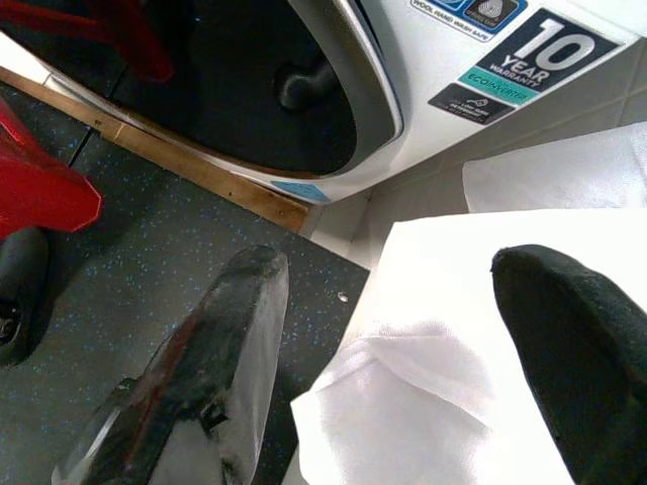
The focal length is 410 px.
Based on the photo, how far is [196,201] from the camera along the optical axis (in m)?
0.656

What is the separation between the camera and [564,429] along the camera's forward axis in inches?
3.05

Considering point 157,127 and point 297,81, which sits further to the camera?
point 157,127

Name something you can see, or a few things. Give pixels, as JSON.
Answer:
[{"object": "white sheet", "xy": [455, 304]}]

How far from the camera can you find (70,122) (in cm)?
63.1

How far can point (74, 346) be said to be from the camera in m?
0.611

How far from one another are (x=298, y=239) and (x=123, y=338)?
31.2cm

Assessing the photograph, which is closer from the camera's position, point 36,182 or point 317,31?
point 317,31

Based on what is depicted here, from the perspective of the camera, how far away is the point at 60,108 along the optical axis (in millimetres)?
680

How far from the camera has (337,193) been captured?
62.3cm

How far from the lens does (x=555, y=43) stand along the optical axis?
20.7 cm

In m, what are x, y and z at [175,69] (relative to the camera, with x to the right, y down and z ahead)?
(-0.202, -0.231, 0.552)

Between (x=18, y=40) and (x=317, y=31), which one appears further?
(x=18, y=40)

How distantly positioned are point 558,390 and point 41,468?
0.756 m

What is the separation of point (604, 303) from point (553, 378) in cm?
2.1

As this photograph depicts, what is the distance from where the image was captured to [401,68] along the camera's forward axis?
0.261m

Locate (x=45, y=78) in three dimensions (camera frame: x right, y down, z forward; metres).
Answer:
(-0.480, -0.277, 0.699)

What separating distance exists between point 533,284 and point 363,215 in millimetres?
842
